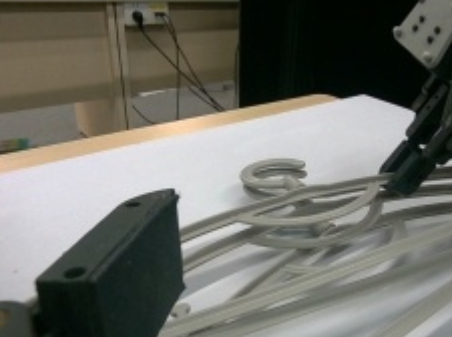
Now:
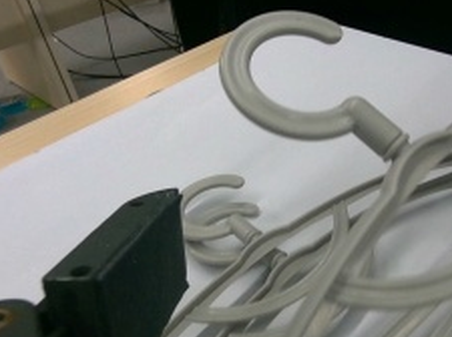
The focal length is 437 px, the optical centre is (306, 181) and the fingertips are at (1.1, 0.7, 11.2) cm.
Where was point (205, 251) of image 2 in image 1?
[261, 195]
